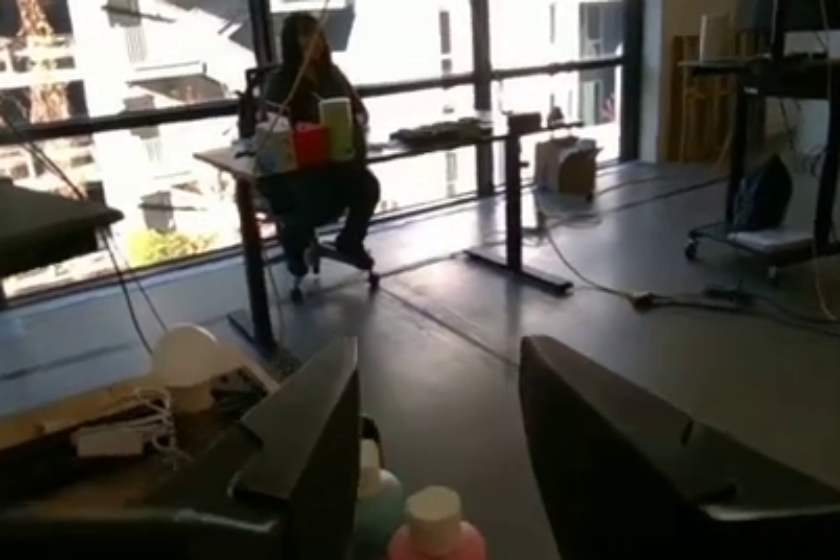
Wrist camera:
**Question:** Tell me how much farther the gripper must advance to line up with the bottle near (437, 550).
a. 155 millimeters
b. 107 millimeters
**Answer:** a

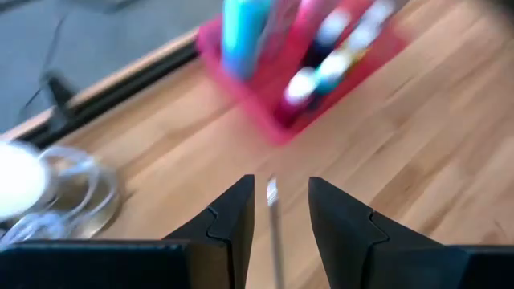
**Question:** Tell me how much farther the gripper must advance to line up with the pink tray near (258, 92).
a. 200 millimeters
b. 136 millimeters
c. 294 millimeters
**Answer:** c

